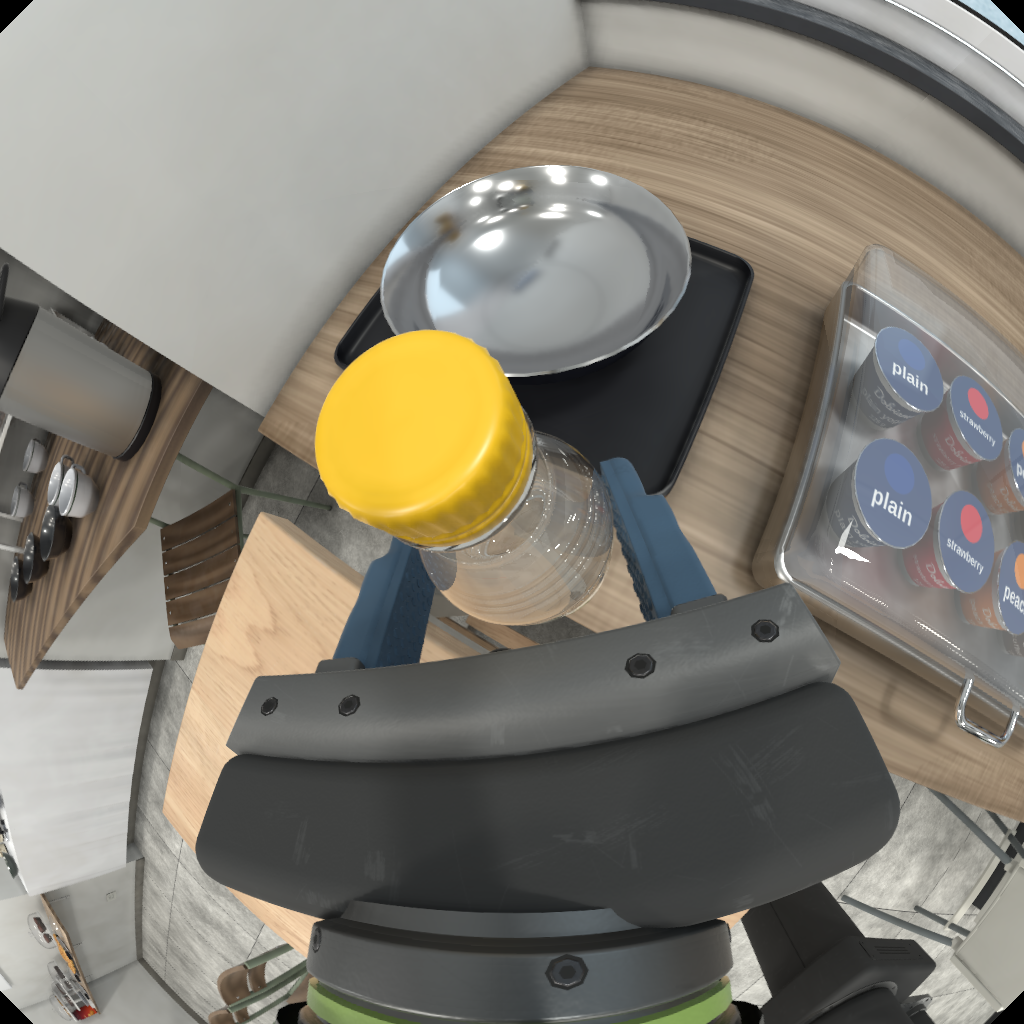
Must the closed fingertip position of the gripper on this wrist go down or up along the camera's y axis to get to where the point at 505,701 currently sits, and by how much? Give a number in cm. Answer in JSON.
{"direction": "down", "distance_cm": 3.1}

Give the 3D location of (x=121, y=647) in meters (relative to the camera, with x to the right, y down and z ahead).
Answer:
(-1.484, 0.515, 1.058)

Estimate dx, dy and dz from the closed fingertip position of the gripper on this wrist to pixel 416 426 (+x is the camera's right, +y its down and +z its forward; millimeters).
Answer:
(-15, -9, -100)

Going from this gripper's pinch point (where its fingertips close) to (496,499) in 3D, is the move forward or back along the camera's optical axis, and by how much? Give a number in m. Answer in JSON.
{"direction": "back", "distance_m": 0.094}

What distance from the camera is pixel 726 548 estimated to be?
0.254 m

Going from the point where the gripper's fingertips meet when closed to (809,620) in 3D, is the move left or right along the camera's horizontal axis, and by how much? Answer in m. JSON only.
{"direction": "right", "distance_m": 0.045}

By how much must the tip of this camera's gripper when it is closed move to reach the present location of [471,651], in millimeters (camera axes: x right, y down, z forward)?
(-34, 113, 169)

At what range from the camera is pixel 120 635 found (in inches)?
41.17

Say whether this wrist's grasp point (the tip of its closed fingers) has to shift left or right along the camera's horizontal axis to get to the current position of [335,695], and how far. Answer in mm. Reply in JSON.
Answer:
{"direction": "left", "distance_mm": 35}

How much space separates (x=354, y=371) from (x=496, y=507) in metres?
0.030

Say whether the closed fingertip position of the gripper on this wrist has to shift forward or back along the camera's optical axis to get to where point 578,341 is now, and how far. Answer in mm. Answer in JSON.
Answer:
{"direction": "forward", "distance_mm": 141}

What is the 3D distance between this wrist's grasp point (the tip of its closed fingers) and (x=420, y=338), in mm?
101

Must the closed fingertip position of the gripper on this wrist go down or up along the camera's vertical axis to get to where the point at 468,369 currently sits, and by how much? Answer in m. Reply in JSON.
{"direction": "up", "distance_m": 0.017}

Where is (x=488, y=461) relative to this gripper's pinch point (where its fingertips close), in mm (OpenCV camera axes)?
(-5, -4, -102)

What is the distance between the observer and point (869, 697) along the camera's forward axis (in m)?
0.206

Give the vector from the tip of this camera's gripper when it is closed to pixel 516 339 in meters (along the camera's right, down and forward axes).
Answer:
(0.001, -0.131, 0.154)

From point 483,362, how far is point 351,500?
0.026 metres

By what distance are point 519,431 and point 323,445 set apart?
2.9cm

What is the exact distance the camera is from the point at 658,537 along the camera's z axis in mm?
101

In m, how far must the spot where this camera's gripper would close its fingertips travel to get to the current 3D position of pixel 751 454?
0.202
